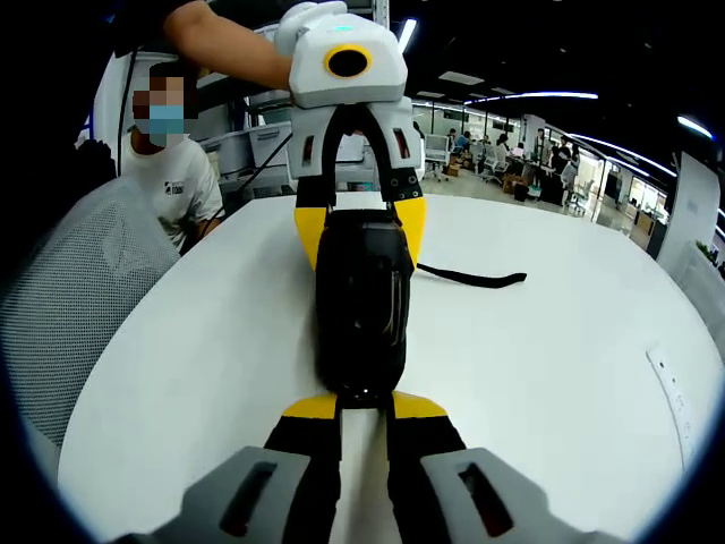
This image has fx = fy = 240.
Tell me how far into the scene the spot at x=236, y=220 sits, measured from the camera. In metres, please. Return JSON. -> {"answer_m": 0.368}
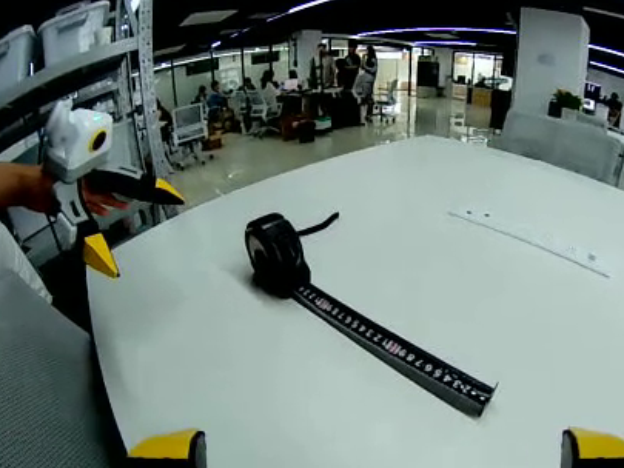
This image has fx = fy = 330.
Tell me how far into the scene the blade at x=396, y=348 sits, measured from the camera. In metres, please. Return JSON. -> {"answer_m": 0.278}
